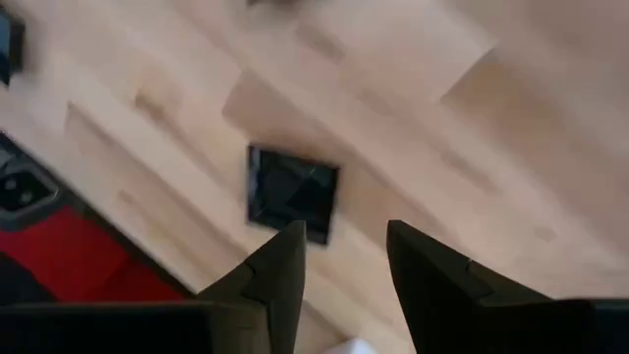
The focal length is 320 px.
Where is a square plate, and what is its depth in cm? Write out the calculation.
Location: (293, 193)
Endpoints: (247, 184), (333, 207)
Size in pixels = √((333 - 247)² + (207 - 184)²) = 89 px
Physical size ≈ 6.7 cm
Depth = focal length × physical size / size in pixels = 320 × 6.7 / 89 = 24.1 cm
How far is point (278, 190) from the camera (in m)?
0.228
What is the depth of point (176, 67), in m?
0.216
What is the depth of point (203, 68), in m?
0.209
